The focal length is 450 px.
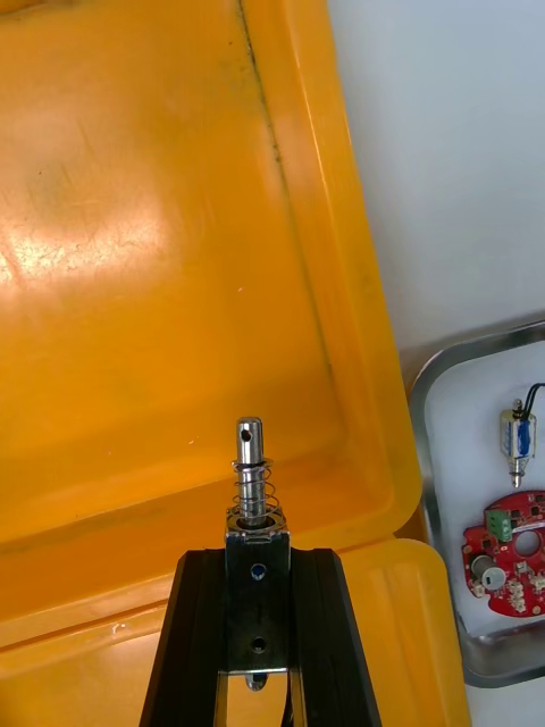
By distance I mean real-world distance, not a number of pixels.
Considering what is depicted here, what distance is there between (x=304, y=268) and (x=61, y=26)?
0.169m

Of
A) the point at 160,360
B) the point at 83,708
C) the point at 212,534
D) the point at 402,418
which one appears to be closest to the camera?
the point at 402,418

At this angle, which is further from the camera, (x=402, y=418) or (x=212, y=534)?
(x=212, y=534)

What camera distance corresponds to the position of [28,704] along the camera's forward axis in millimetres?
311

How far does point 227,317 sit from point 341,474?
111 millimetres

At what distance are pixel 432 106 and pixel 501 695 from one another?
0.432 meters

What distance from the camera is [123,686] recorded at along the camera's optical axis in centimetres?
31.4

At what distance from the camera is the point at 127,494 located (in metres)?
0.278

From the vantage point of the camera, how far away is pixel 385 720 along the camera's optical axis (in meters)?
0.343

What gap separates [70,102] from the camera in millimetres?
223

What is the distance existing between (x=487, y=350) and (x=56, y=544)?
0.278 metres

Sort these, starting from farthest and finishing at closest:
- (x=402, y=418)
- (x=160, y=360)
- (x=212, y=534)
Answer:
1. (x=160, y=360)
2. (x=212, y=534)
3. (x=402, y=418)

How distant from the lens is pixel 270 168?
238mm

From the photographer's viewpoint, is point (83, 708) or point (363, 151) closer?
point (363, 151)

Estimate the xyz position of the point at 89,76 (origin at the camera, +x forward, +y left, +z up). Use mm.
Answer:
(220, 86, 138)

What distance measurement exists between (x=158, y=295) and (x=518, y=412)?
0.751ft

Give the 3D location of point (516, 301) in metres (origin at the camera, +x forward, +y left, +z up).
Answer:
(0.270, -0.155, 0.031)

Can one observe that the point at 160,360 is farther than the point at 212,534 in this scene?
Yes

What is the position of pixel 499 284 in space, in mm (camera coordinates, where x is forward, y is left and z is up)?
(267, -143, 41)

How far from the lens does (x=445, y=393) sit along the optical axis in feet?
0.910

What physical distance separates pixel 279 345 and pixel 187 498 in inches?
4.35

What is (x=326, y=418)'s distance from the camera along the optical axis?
0.908 feet

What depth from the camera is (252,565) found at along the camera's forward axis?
9.4 cm
